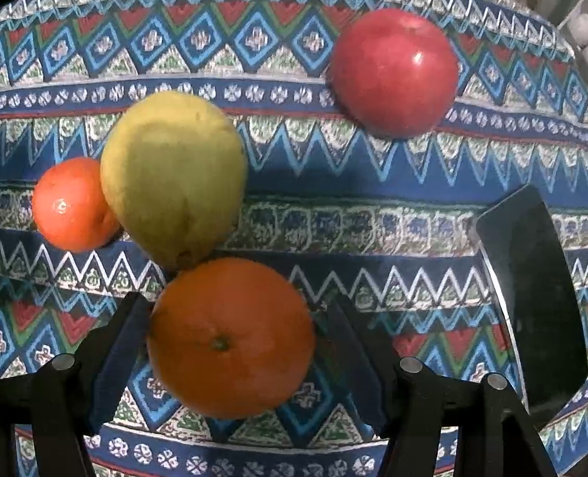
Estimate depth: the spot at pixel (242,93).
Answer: That's 17.5 cm.
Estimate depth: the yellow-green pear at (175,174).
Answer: That's 10.7 cm.
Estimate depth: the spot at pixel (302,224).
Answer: That's 16.8 cm.
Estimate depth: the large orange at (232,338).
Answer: That's 10.2 cm.
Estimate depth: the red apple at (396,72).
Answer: That's 12.8 cm.
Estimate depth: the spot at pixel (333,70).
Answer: That's 15.4 cm.
